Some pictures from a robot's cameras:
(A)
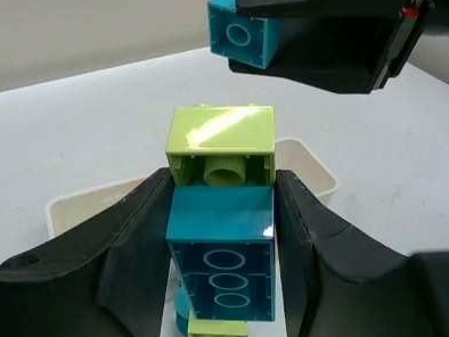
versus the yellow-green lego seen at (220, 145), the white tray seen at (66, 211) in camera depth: farther
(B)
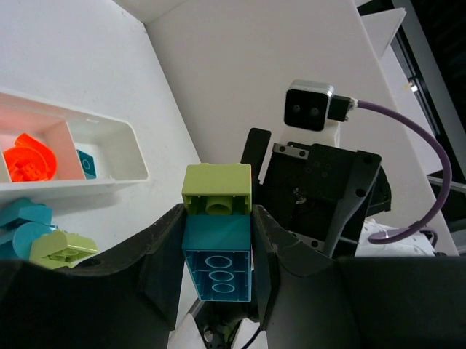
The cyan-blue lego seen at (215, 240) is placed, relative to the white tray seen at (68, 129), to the right in this shot.
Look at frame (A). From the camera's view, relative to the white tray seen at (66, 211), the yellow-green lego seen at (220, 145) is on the right.
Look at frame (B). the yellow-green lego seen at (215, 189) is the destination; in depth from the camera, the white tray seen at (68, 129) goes closer
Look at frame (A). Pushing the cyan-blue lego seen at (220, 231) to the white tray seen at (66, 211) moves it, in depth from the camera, farther
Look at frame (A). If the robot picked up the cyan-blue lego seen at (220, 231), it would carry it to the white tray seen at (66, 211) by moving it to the left in the frame.
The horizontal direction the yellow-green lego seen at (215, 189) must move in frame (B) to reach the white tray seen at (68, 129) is left.
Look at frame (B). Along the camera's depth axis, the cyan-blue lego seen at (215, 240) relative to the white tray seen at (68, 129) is closer.
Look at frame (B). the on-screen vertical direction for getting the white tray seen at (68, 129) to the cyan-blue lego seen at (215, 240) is down
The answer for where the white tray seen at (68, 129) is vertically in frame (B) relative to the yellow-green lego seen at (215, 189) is up.
